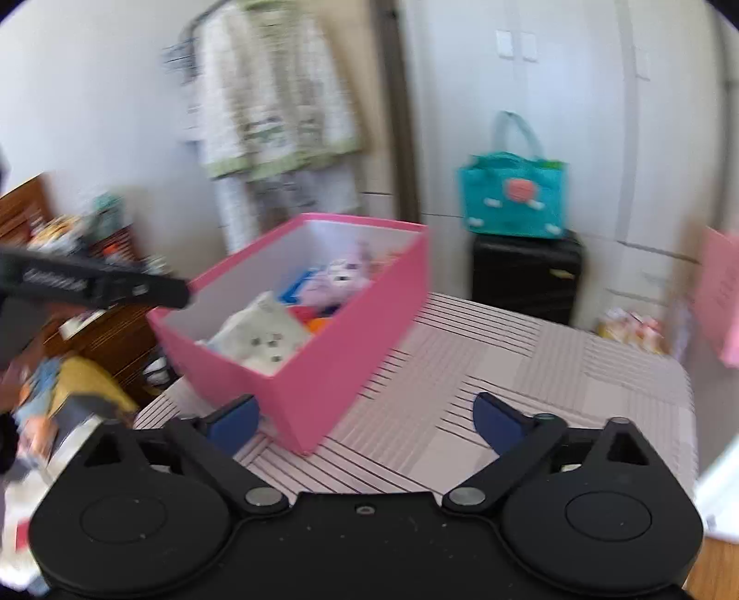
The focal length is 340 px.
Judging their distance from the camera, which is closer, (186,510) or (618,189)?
(186,510)

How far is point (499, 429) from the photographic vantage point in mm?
104

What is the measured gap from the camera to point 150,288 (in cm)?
16.1

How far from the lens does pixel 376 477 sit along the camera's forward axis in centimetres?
27.2

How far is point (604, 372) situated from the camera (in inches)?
12.72

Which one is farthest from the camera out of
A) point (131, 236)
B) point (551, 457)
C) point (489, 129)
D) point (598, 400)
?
point (131, 236)

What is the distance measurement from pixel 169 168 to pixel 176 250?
1.269 ft

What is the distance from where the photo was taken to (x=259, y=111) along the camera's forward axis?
2.866 feet

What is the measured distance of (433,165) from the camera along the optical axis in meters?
1.05

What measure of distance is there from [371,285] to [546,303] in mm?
791

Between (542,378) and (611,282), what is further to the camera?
(611,282)

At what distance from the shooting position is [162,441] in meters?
0.07

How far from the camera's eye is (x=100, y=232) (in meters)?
1.00

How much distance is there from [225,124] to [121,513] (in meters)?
1.04

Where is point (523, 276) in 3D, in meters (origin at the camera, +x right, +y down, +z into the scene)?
(0.448, -0.125, 0.891)

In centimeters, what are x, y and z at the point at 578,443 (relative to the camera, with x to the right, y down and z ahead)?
(5.4, 3.1, 7.1)

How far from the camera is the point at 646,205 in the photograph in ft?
2.48

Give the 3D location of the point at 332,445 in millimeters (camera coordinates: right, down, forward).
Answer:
(-29, 115, 305)

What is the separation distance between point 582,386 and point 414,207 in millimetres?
1121

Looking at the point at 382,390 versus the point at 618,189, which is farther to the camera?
the point at 618,189

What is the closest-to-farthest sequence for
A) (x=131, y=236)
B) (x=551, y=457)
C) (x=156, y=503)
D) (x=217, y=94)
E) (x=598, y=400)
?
(x=156, y=503), (x=551, y=457), (x=598, y=400), (x=217, y=94), (x=131, y=236)

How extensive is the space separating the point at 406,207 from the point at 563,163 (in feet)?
2.11

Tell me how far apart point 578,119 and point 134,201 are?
5.470 ft
